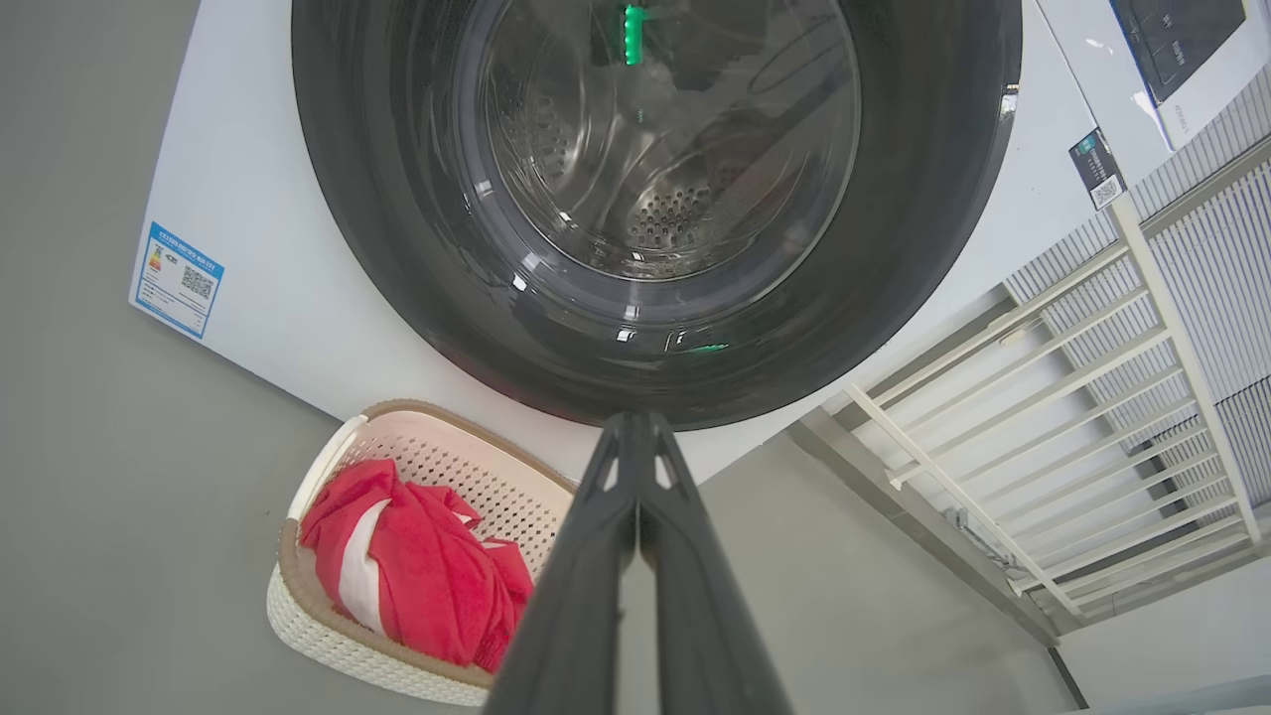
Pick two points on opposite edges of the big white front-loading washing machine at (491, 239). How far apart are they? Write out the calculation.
Actual size: about 80.1 cm
Endpoints: (140, 239), (1058, 239)
Apparent size = 1058 - 140 = 918 px
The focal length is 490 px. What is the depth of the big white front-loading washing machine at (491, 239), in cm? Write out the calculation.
Distance = focal length * actual size / apparent size = 490 * 80.1 / 918 = 42.8 cm
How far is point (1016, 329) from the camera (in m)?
1.468
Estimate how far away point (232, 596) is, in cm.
38.6
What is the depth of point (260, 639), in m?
0.378
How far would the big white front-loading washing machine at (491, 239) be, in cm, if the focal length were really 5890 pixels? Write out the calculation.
Distance = focal length * actual size / apparent size = 5890 * 80.1 / 918 = 513.9 cm
